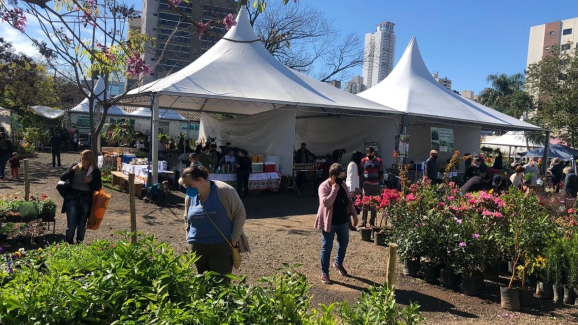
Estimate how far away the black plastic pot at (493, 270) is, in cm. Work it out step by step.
Opposite edges: (493, 261), (493, 280)
Actual size ~ 26.2 cm
Size in the image = 280 - 261 = 19 px
Focal length ~ 420 px
Depth = focal length * actual size / size in the image = 420 * 26.2 / 19 = 579.2 cm
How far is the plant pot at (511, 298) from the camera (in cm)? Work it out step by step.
Opposite edges: (510, 288), (510, 310)
Actual size ~ 25.4 cm
Size in the image = 310 - 288 = 22 px
Depth = focal length * actual size / size in the image = 420 * 25.4 / 22 = 484.9 cm
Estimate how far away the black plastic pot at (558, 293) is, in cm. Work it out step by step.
Opposite edges: (557, 284), (558, 303)
Actual size ~ 21.9 cm
Size in the image = sqrt((558 - 557)**2 + (303 - 284)**2) = 19 px
Depth = focal length * actual size / size in the image = 420 * 21.9 / 19 = 484.1 cm
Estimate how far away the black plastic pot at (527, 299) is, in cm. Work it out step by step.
Opposite edges: (527, 288), (527, 307)
Actual size ~ 22.4 cm
Size in the image = 307 - 288 = 19 px
Depth = focal length * actual size / size in the image = 420 * 22.4 / 19 = 495.2 cm
